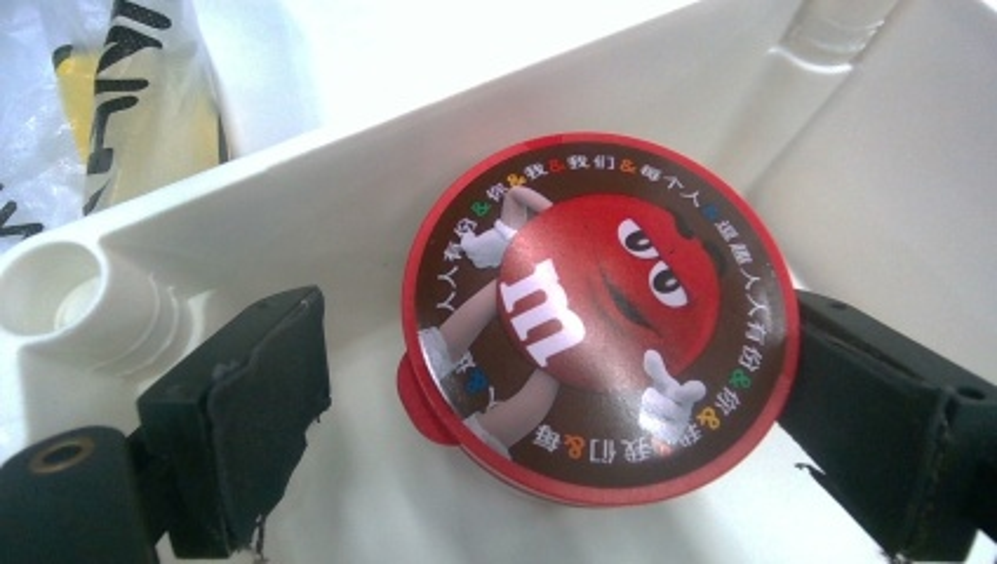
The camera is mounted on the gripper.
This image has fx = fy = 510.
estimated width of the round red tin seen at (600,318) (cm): 6.1
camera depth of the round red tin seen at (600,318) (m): 0.079
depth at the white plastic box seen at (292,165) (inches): 3.5
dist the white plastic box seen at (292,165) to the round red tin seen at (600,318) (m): 0.058
